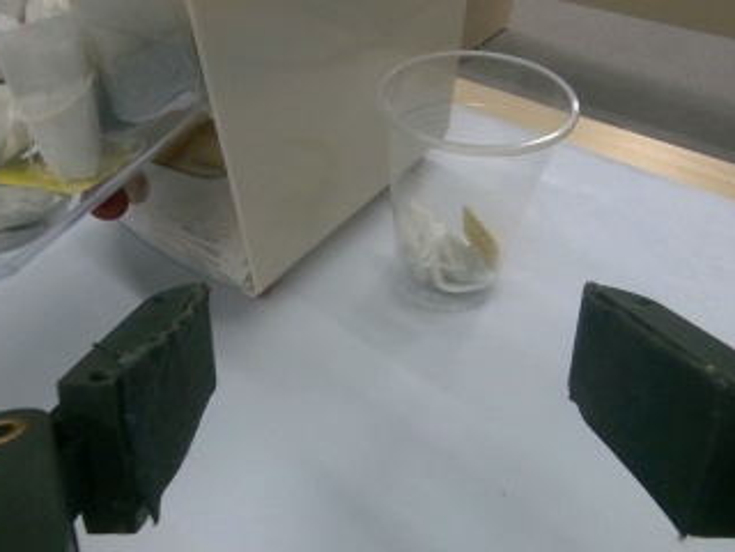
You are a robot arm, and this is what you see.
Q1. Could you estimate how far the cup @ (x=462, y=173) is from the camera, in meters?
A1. about 0.168 m

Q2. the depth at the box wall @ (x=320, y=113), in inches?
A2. about 7.6 in

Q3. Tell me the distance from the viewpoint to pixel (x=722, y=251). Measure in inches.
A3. about 10.3 in

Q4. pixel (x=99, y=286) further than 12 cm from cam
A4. yes

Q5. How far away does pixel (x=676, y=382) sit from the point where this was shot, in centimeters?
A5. about 7.2 cm

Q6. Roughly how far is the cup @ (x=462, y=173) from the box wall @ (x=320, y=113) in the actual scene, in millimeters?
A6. about 63 mm

